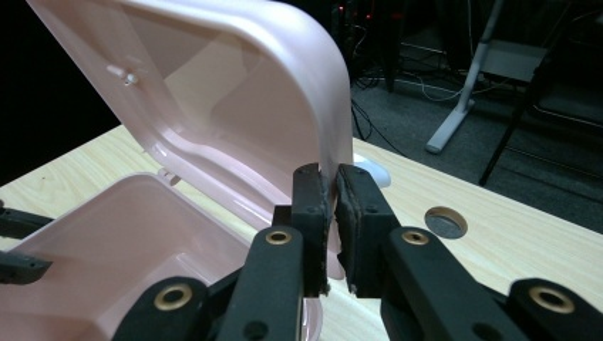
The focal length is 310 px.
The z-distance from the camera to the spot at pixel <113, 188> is 0.27 meters.
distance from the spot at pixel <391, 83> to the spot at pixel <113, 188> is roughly 1.52 meters
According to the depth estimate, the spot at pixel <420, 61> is 2.06 meters from the camera.
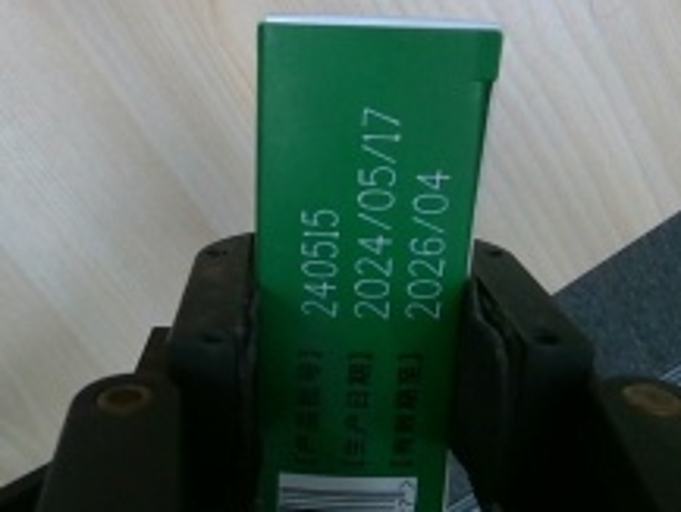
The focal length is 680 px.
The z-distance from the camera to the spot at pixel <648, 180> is 0.33 meters.
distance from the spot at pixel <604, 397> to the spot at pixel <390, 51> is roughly 0.04 meters
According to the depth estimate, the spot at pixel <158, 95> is 0.28 meters from the camera.
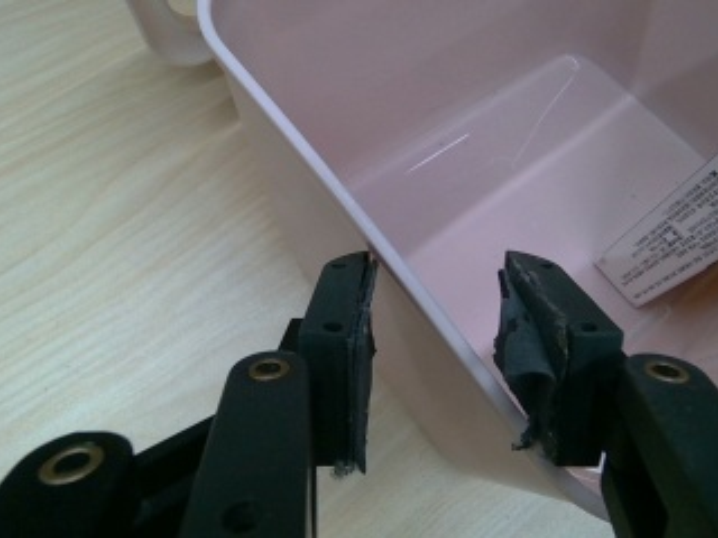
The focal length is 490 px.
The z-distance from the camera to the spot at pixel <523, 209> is 0.24 meters.
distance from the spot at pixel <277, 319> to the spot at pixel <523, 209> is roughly 0.13 meters
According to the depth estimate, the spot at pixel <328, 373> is 0.07 meters from the camera.
